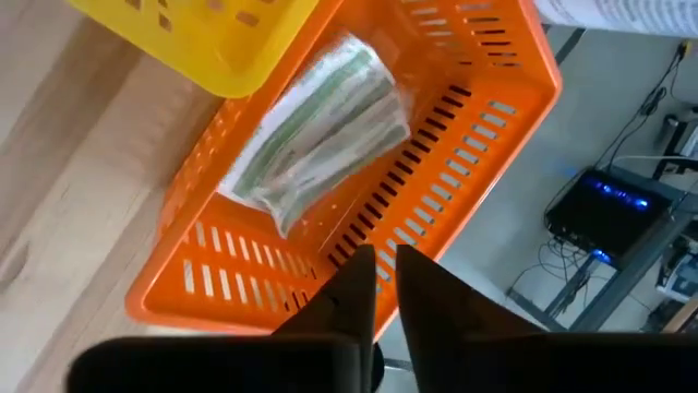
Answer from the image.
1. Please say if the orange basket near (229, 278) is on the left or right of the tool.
Left.
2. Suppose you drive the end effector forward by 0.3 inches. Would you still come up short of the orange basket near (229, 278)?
Yes.
